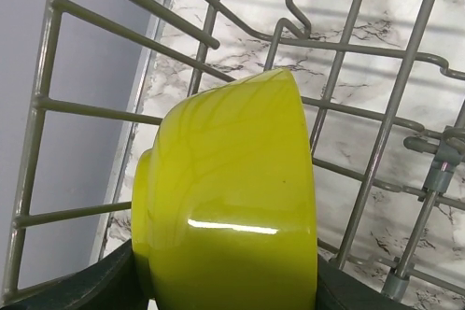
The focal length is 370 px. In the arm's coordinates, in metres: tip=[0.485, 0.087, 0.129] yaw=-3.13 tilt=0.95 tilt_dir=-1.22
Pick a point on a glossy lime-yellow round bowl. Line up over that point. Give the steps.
Glossy lime-yellow round bowl: pixel (224, 214)
Spot straight below the gripper: (293, 223)
Gap right in the image: about 0.027 m, after correcting for the viewing angle (in raw pixels, the point is left of the landing spot)
Gap up in the image: about 0.015 m
Image right, in the arm's axes = (cos(yaw), sin(yaw)) = (cos(-3.13), sin(-3.13)) = (-1.000, -0.012)
Image up, in the arm's axes = (-sin(yaw), cos(yaw)) = (0.012, -1.000)
Move = gap right * image right + gap up * image up = 0.027 * (-1.000, -0.012) + 0.015 * (0.012, -1.000) = (-0.027, -0.015) m
New position = tip + move = (0.485, 0.087) + (-0.027, -0.015) = (0.458, 0.072) m
Distance to move = sqrt((-0.027)^2 + (-0.015)^2) = 0.031 m
Lined up before moving (within 0.02 m)? 0.031 >= 0.02, so no
